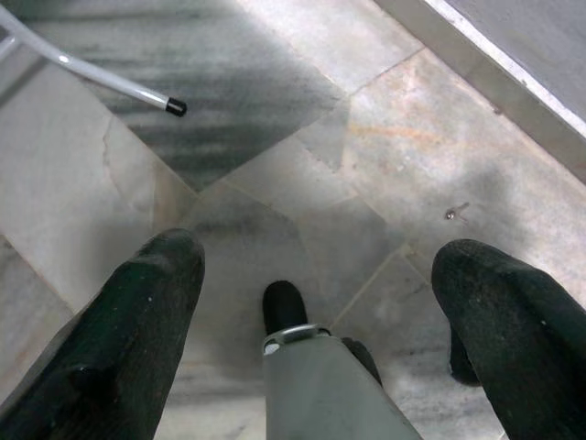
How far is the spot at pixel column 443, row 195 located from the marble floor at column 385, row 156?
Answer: 124 millimeters.
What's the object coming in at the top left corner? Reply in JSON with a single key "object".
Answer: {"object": "pale curved tube or leg with a black end cap"}
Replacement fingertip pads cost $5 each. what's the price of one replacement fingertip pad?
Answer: One replacement fingertip pad costs $5.
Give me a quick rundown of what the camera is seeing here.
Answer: The camera looks down at a floor of white and grey stone tiles, with two dark fingers reaching in from the lower left and lower right. A grey part with a black rounded tip sticks up from the bottom edge, and a pale tube with a black end comes in at the upper left. A raised ledge cuts across the top right corner, and there's a tiny bit of something on the floor right of centre.
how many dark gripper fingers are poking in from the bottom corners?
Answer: Two.
